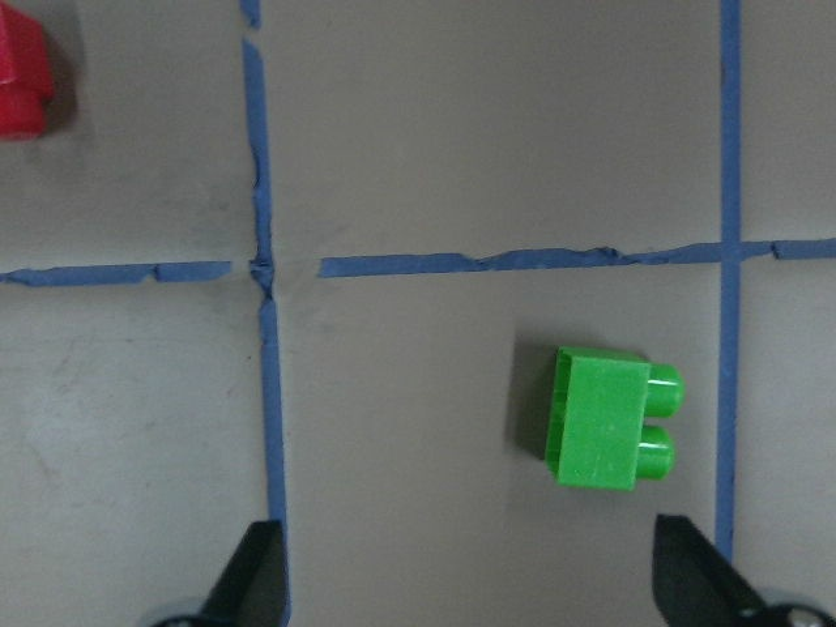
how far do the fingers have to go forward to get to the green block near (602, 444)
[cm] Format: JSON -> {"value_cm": 12.7}
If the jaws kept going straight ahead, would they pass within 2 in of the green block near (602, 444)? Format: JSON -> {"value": false}
